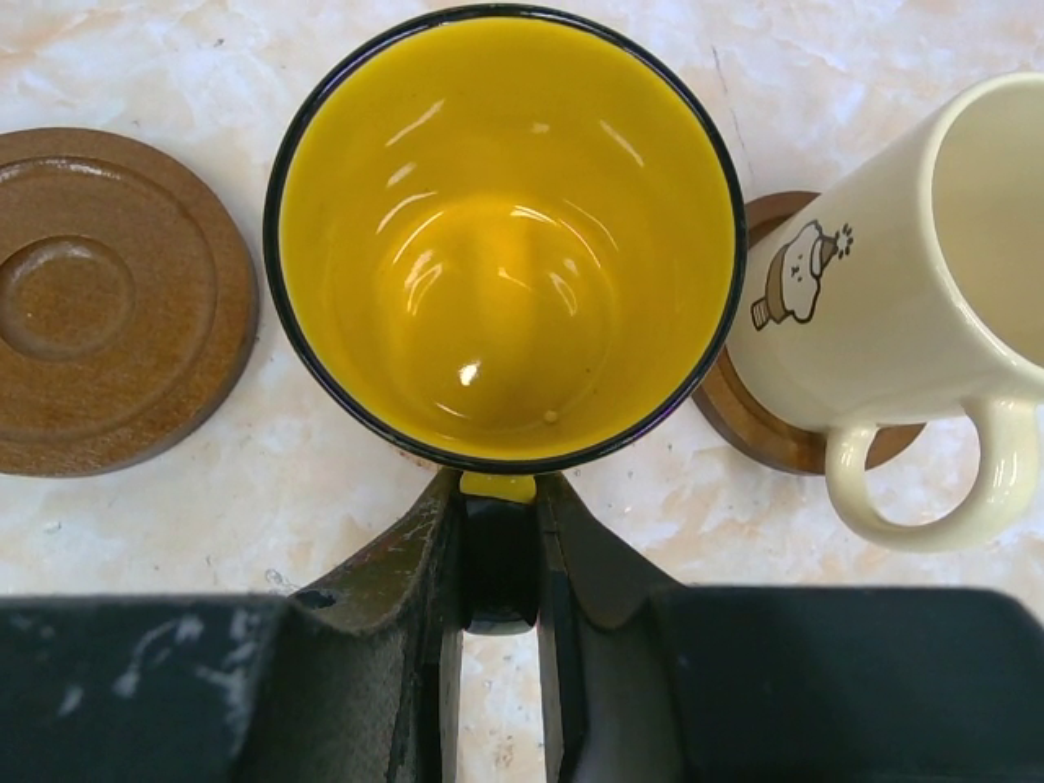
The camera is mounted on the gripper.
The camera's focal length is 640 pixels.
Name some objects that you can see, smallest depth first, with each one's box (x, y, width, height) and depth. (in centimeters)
1. cream mug: [726, 73, 318, 478]; 14.7 cm
2. brown wooden coaster: [0, 129, 258, 347]; 19.6 cm
3. brown wooden coaster: [693, 191, 230, 284]; 22.7 cm

